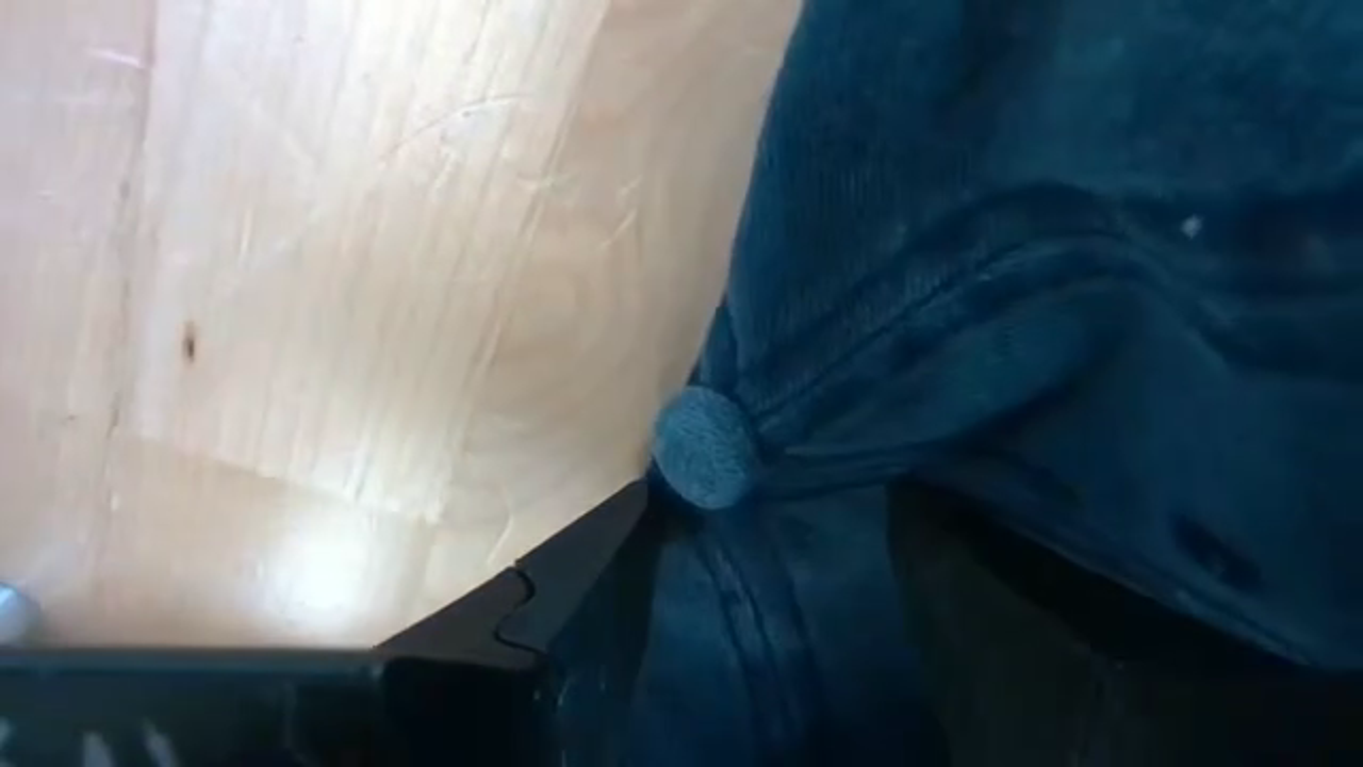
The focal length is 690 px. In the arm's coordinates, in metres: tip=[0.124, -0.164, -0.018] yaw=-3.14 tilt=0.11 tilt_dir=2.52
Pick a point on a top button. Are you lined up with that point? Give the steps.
Top button: pixel (699, 446)
Going straight down, the gripper lands at: (751, 511)
Gap right in the image ≈ -0.009 m
Gap up in the image ≈ 0.014 m
Image right, in the arm's axes = (cos(yaw), sin(yaw)) = (cos(-3.14), sin(-3.14)) = (-1.000, -0.002)
Image up, in the arm's axes = (-sin(yaw), cos(yaw)) = (0.002, -1.000)
Move = gap right · image right + gap up · image up = -0.009 · (-1.000, -0.002) + 0.014 · (0.002, -1.000) = (0.009, -0.014) m
New position = tip + move = (0.124, -0.164) + (0.009, -0.014) = (0.133, -0.178) m
Length of the move = √(0.009² + (-0.014)²) = 0.017 m
Lined up (within 0.02 m)? 0.017 < 0.02, so yes
